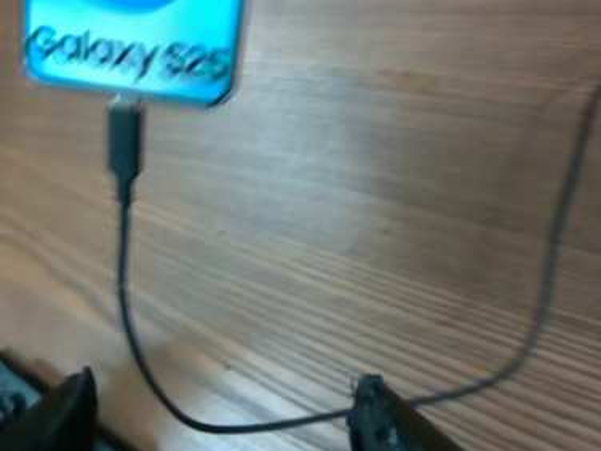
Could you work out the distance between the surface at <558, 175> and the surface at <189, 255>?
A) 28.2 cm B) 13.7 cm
A)

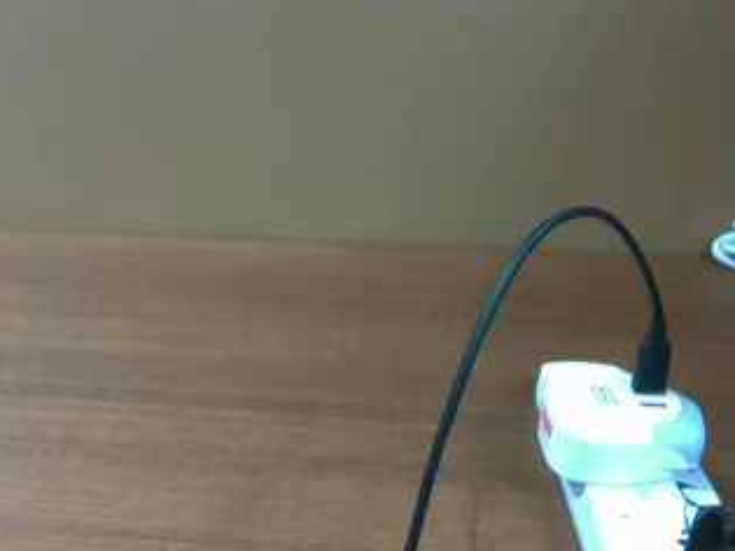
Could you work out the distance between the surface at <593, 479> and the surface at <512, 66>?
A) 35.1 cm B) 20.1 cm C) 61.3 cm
A)

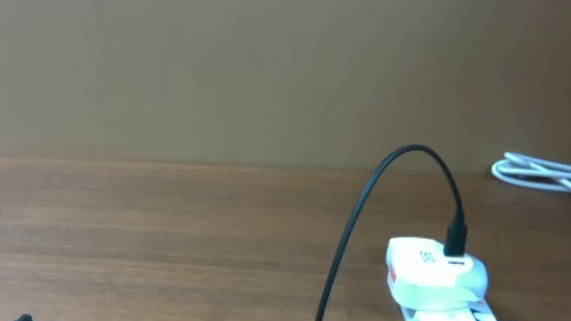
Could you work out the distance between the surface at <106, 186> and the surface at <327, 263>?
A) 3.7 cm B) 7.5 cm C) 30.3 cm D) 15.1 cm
C)

